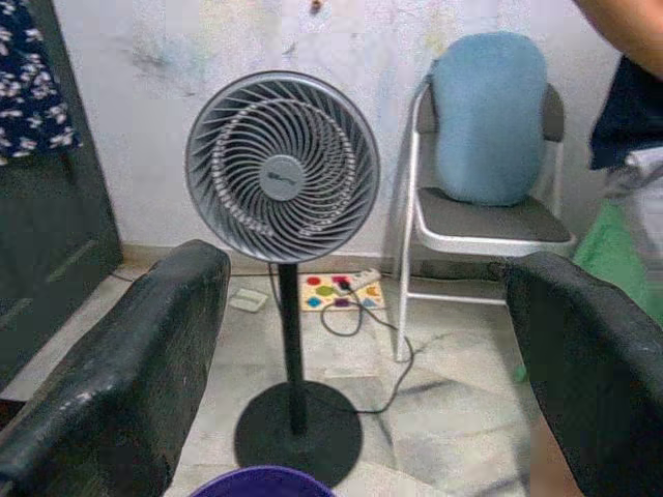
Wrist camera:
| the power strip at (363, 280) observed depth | 1423 mm |
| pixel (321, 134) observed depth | 535 mm |
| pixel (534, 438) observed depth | 942 mm |
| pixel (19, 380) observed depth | 1061 mm |
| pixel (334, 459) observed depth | 884 mm |
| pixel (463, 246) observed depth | 972 mm |
